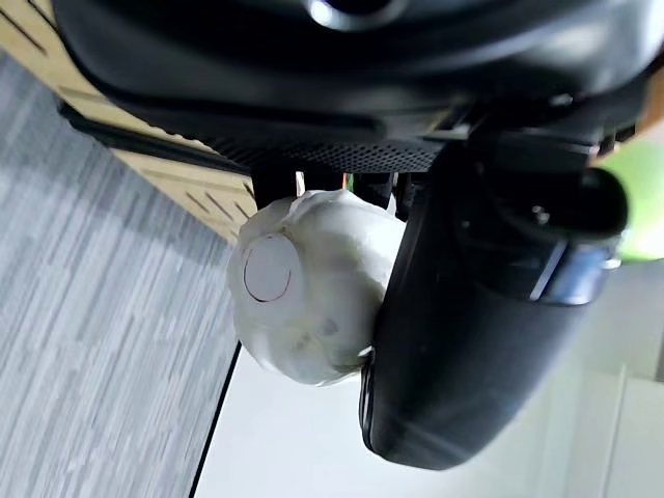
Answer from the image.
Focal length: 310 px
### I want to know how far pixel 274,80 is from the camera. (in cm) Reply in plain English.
Pixel 274,80 sits about 4.6 centimeters away.

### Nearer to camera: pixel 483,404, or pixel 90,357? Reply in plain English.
That would be pixel 483,404.

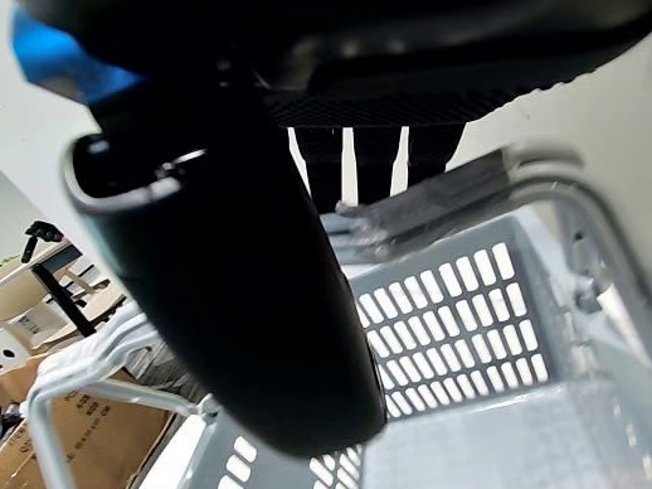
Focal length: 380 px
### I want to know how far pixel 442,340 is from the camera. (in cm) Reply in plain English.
Pixel 442,340 sits about 33.9 centimeters away.

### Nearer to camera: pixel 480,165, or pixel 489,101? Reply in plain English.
That would be pixel 489,101.

